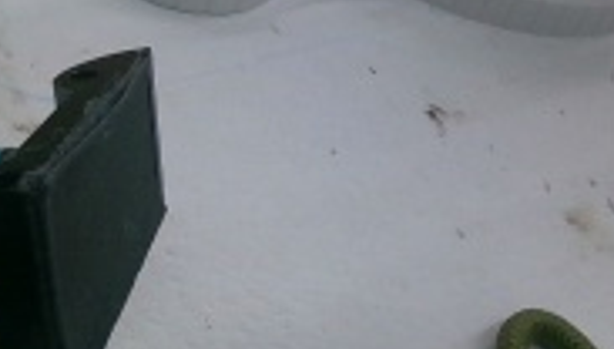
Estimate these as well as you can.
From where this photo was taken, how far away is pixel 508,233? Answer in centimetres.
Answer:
19.7
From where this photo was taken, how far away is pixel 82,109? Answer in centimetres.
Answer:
8.4
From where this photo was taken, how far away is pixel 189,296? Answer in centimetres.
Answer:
16.2
